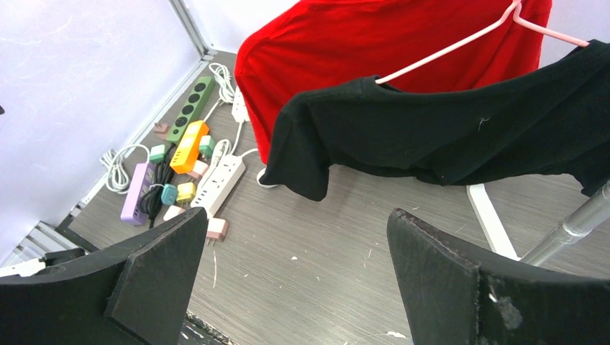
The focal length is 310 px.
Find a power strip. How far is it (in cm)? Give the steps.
Pixel: (212, 193)
Edge pixels: (209, 177), (229, 191)
Size in the image = √((229 − 209)² + (191 − 177)²) = 24 px
Real size ≈ 5.8 cm
Depth = focal length × real size ÷ size in the image = 310 × 5.8 ÷ 24 = 74.9 cm
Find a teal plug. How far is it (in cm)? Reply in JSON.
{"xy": [170, 190], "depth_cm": 74.9}
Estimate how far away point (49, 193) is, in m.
0.821
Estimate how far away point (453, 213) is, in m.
0.626
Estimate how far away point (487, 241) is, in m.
0.588
